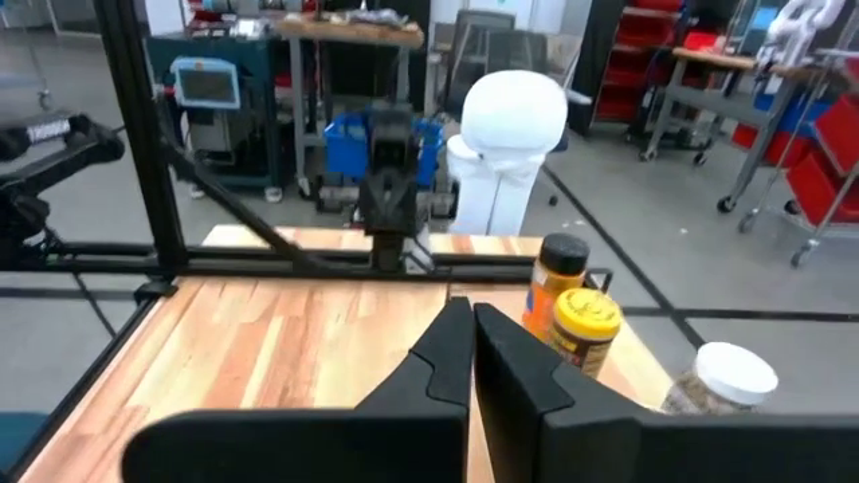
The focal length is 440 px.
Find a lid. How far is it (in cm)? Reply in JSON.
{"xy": [732, 370], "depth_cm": 28.4}
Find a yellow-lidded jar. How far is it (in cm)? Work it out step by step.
Pixel: (588, 315)
Opposite edges: (554, 314), (611, 341)
Span in pixels = √((611 − 554)² + (341 − 314)²) = 63 px
Actual span ≈ 4.4 cm
Distance = focal length × actual span ÷ span in pixels = 440 × 4.4 ÷ 63 = 30.7 cm
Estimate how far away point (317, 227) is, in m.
2.41
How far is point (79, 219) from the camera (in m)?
2.29
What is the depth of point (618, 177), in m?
3.59
